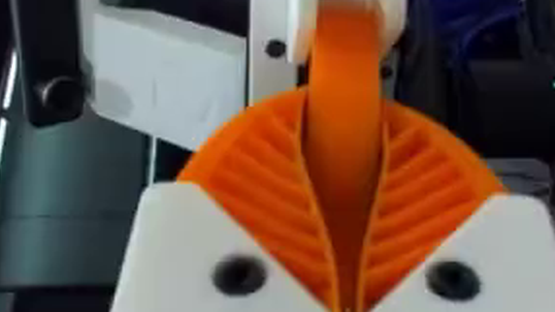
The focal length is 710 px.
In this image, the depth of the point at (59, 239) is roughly 11.2ft.
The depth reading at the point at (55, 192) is 11.3ft.
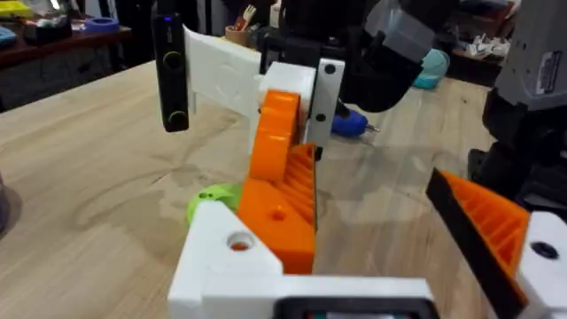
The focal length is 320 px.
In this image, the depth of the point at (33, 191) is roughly 1.2ft.
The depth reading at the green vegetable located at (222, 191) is 1.2ft.
